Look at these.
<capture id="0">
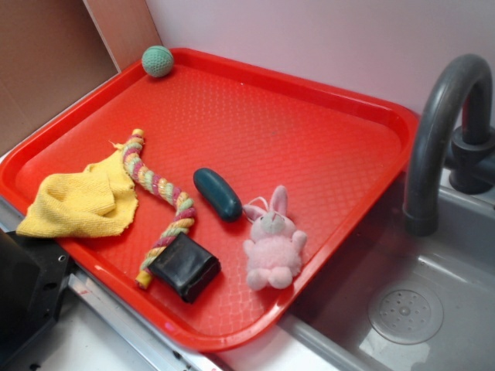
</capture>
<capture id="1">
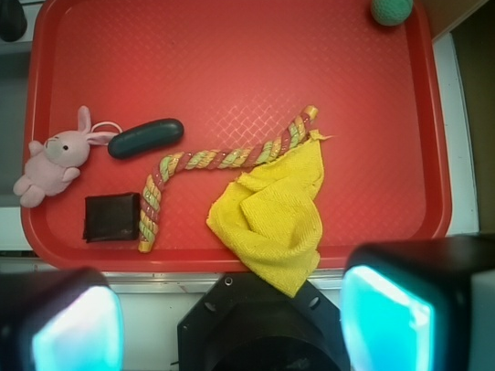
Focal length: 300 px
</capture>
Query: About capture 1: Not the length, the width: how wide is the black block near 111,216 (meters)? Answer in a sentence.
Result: The breadth of the black block near 111,216 is about 0.048 m.
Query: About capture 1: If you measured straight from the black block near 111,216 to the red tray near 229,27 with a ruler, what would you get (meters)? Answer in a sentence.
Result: A string stretched from the black block near 111,216 to the red tray near 229,27 would measure 0.213 m.
